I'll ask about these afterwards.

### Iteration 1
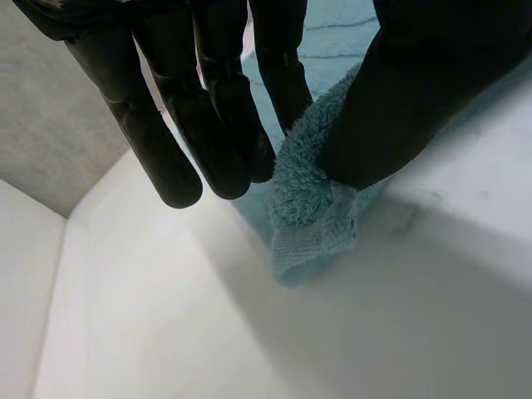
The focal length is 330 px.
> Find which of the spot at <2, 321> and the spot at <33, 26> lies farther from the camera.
the spot at <33, 26>

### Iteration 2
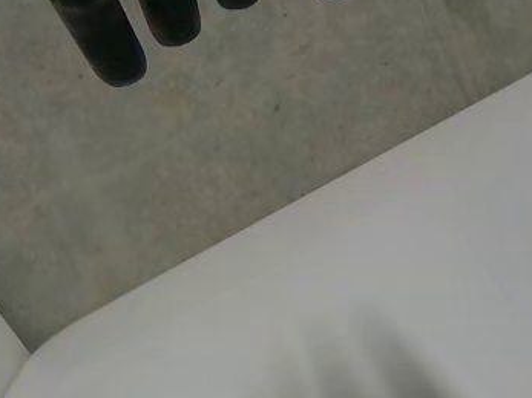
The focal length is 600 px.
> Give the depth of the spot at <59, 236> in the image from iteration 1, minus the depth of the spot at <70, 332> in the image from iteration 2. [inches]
-5.7 inches
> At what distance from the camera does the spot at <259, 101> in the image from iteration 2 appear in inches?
25.7 inches
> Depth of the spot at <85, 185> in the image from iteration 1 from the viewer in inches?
23.6 inches
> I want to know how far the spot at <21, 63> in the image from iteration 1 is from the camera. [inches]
19.8 inches
